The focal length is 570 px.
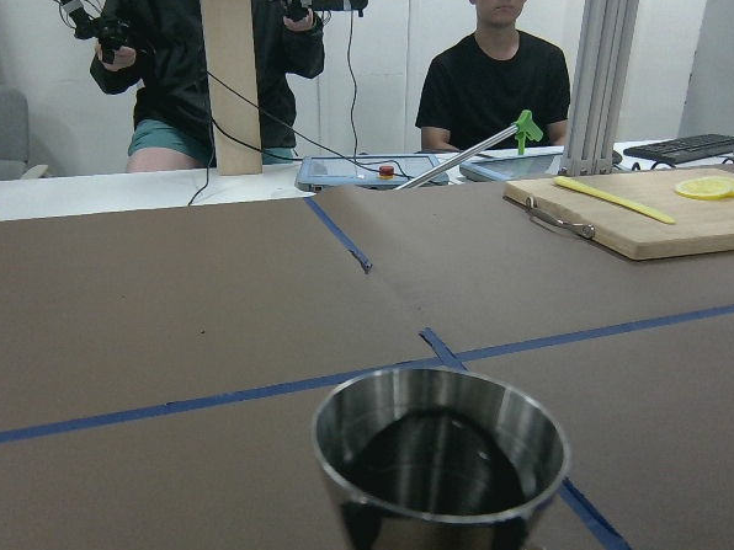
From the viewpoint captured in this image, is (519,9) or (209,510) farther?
(519,9)

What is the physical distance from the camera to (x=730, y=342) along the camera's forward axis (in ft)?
1.25

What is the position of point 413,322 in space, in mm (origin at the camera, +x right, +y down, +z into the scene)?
(33, 34, 404)

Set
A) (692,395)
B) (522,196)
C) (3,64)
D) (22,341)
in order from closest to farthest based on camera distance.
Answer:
(692,395) < (22,341) < (522,196) < (3,64)

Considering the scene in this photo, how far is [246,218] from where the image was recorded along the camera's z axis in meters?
0.63

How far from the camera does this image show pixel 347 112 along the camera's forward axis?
262.5cm

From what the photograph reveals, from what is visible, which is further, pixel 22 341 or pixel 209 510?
pixel 22 341

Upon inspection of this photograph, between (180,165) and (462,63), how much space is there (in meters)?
0.94

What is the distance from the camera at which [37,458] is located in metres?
0.27

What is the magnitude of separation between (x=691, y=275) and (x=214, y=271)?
1.326ft

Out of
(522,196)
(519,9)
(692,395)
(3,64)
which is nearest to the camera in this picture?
(692,395)

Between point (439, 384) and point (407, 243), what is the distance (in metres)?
0.34

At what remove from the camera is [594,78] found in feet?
2.41

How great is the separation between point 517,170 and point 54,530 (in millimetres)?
1098

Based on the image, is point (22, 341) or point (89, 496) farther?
point (22, 341)

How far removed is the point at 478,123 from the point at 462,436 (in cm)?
174.3

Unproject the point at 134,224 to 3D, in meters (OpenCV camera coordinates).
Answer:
(-0.246, -0.053, 0.606)

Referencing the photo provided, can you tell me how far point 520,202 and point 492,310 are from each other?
0.29 metres

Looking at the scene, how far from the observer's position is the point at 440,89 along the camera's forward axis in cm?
183.2

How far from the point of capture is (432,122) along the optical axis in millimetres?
1859

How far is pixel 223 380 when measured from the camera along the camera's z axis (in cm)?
33.6

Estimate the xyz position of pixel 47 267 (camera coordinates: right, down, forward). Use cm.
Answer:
(-27.9, -0.6, 49.8)

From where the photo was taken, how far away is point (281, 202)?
0.69 metres
